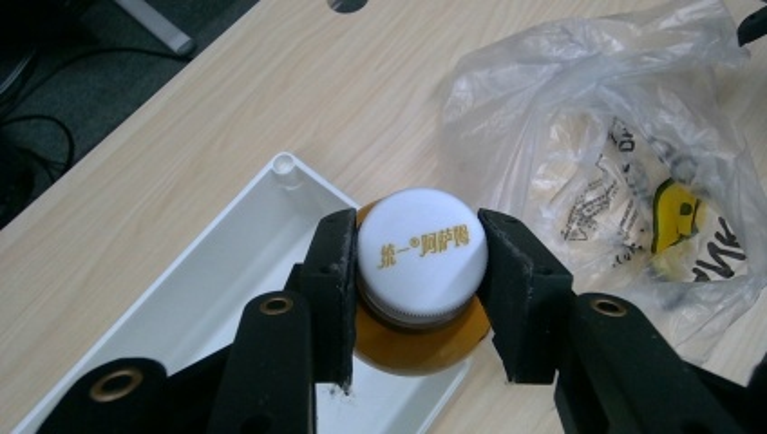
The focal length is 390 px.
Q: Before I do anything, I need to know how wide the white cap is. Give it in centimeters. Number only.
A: 3.0
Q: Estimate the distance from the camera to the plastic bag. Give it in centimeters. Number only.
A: 36.1
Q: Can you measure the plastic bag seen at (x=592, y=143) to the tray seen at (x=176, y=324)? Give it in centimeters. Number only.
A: 39.5
